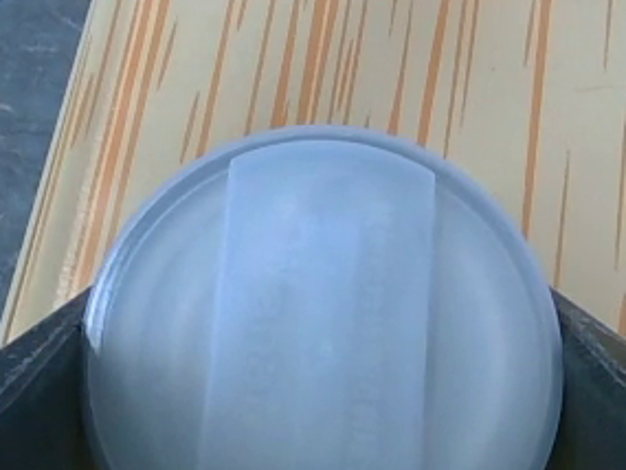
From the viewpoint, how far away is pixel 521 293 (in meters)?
0.12

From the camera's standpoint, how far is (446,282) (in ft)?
0.38

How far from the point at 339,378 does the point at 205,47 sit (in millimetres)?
168

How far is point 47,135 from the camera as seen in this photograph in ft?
2.01

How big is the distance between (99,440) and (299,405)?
0.03m

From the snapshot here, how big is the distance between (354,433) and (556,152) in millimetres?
155

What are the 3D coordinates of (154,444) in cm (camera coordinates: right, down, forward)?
(-2.1, 2.8, 11.6)

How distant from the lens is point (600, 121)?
0.805 feet

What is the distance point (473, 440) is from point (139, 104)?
0.17 meters

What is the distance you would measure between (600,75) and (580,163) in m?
0.03

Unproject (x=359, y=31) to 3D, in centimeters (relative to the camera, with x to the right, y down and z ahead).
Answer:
(1.4, -6.2, 25.9)

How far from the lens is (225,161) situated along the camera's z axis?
122 millimetres

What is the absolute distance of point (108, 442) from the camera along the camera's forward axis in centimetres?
11.7

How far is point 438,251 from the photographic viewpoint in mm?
116

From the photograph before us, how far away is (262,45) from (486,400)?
0.556 feet

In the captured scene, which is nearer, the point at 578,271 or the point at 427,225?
the point at 427,225

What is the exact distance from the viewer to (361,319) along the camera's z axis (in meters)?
0.11

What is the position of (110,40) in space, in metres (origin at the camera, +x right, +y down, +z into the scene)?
(-0.061, -0.059, 0.259)

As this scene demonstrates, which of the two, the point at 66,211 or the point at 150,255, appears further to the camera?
the point at 66,211

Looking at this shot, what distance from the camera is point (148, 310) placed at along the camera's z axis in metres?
0.12

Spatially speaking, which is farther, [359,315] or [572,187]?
[572,187]
